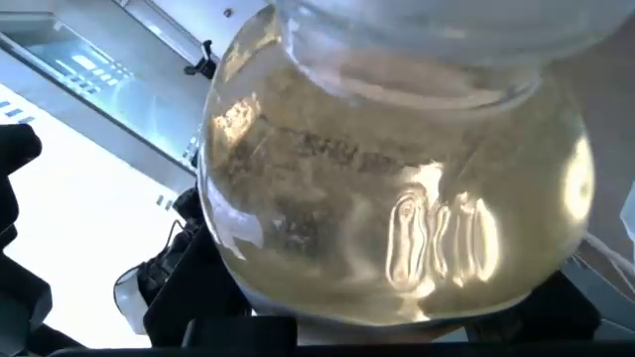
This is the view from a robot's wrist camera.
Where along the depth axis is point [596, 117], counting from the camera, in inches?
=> It's 21.4 inches away.
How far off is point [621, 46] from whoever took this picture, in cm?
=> Somewhere near 60.5 centimetres.
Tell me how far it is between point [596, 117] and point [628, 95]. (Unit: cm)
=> Just about 5.2 centimetres.
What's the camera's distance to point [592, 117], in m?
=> Estimated at 0.547 metres.
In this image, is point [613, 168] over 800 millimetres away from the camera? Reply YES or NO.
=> NO
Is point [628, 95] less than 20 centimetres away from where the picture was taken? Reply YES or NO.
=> NO
